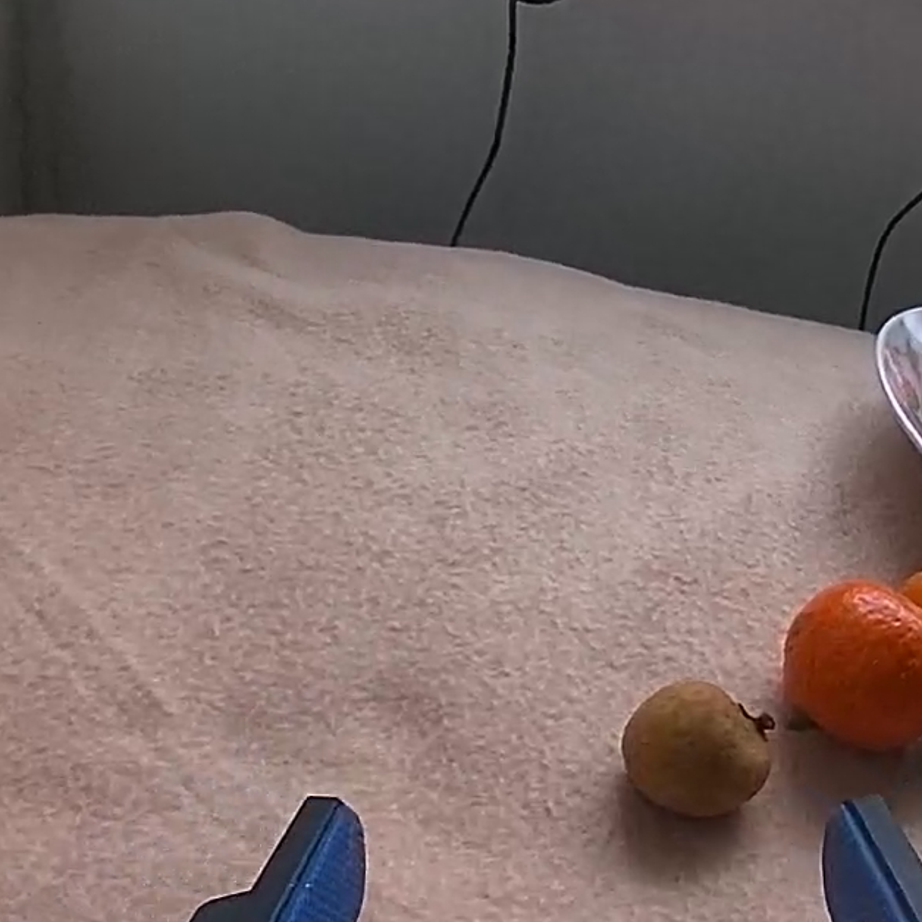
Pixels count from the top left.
After a horizontal flip of the image, would the mandarin at (x=871, y=664) sit on the right side of the brown longan at (x=698, y=749)?
=> no
If you tore the picture into two strips with a vertical tear separating the brown longan at (x=698, y=749) from the mandarin at (x=871, y=664), which strip would the mandarin at (x=871, y=664) be on, the left or right strip?
=> right
